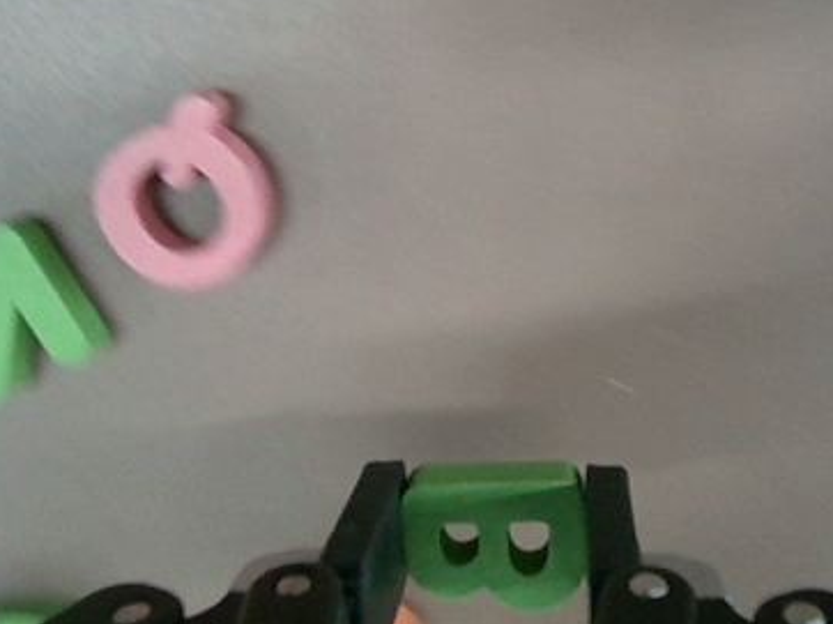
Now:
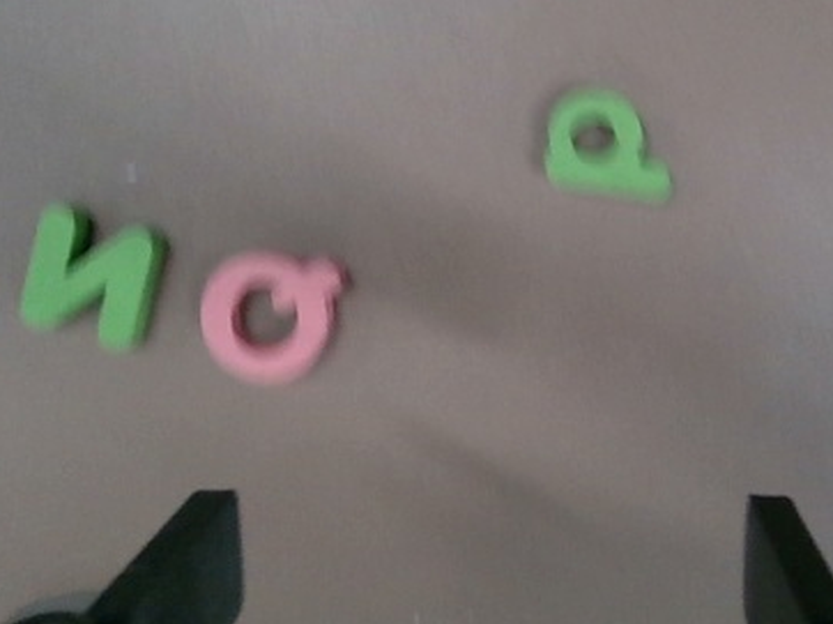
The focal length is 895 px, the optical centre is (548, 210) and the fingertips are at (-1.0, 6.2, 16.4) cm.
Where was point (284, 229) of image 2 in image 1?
[123, 104]
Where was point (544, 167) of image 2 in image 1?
out of view
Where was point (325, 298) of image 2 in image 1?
[214, 133]
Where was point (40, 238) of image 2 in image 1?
out of view
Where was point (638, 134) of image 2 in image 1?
out of view
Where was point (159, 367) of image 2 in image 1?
[147, 341]
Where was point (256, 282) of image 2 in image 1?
[139, 178]
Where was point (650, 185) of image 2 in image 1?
out of view
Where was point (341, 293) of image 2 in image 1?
[228, 114]
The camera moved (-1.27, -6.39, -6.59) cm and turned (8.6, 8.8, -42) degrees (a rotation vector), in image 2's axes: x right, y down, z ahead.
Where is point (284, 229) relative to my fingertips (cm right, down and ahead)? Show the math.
In image 1: (123, 104)
Lens distortion: small
Corrected for the turn = (123, 104) rotated by (-8.6, -8.8, 42) degrees = (117, -93)
Parallax in y = -93 - 229 = -322 px
Pixels from centre = -93 - 210 = -303 px
Depth = (focal length · move down - pixels from centre · move ahead) / parallax = (895 · (-6.39) - (-303) · (-6.59)) / (-322) = (-5719.05 - 1996.77) / (-322) = -7715.82 / (-322) = 24.0 cm
Right of the camera = (x - centre x) · depth / focal length = (284 - 548) · 24.0 / 895 = -7.1 cm
Down from the camera = (y - centre y) · depth / focal length = (229 - 210) · 24.0 / 895 = 0.5 cm
Offset = (right, down, depth) - fingertips = (-7.1, 0.5, 24.0) - (-1.0, 6.2, 16.4) = (-6.1, -5.7, 7.6) cm
Would closing now pinch that exact spot? no
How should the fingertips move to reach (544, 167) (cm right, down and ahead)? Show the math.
In image 1: out of view, so can't triangulate
Depth by eye ≈ 23.7 cm
Right of the camera = (x - centre x) · depth / focal length = (544 - 548) · 23.7 / 895 = -0.1 cm
Down from the camera = (y - centre y) · depth / focal length = (167 - 210) · 23.7 / 895 = -1.1 cm
Offset = (right, down, depth) - fingertips = (-0.1, -1.1, 23.7) - (-1.0, 6.2, 16.4) = (0.9, -7.3, 7.3) cm
Would closing now pinch that exact spot? no
